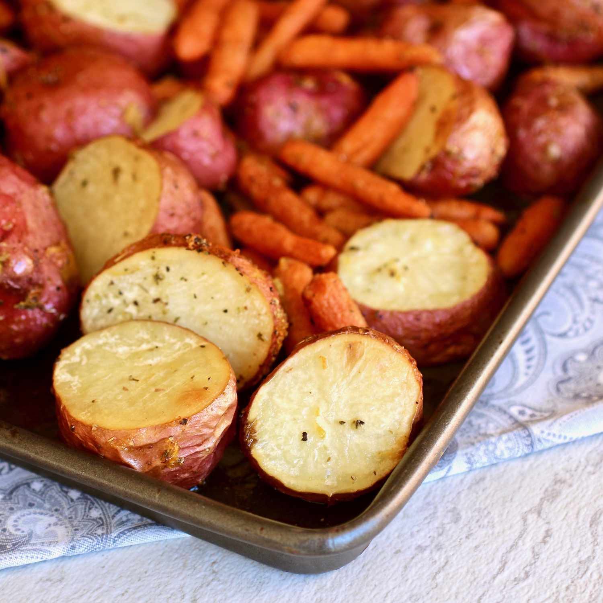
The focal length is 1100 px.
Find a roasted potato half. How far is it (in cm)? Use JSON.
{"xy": [193, 298], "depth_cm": 29.4}
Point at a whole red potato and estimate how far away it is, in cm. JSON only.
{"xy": [458, 38], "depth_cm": 39.2}
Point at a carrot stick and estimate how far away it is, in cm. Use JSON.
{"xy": [355, 54], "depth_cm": 39.6}
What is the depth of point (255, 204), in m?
0.370
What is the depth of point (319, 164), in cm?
36.5
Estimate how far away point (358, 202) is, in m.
0.361
